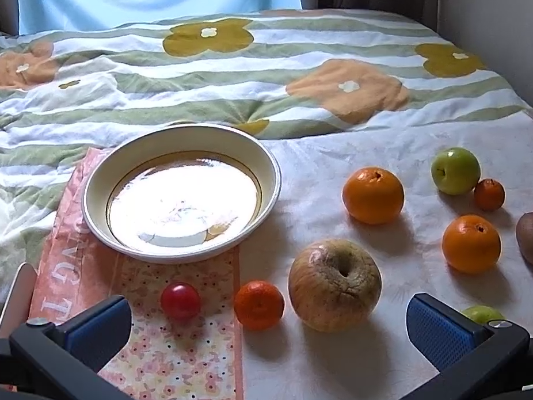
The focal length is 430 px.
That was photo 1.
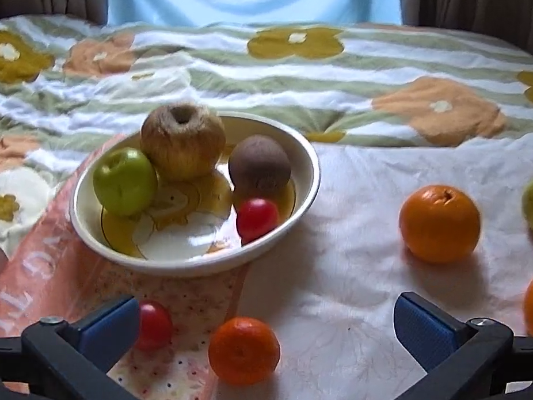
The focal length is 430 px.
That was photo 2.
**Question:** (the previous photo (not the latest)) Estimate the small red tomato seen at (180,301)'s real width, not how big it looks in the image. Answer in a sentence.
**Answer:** The estimated width of the small red tomato seen at (180,301) is 3.4 cm.

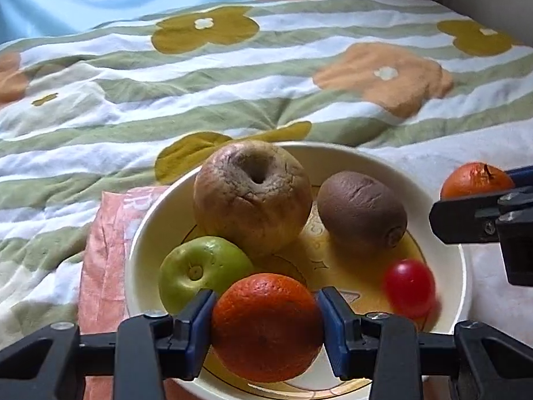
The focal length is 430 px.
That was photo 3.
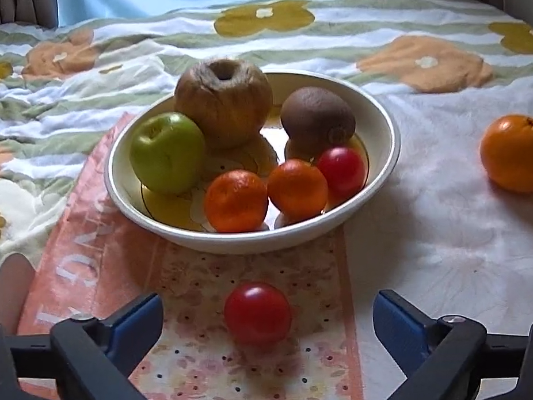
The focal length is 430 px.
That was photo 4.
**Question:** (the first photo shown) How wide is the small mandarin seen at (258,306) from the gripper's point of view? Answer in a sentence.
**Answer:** To fit around the small mandarin seen at (258,306), the fingers should spread 3.9 cm.

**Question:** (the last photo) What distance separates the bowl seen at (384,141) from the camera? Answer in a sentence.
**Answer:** The bowl seen at (384,141) appears at a camera distance of 27.8 cm.

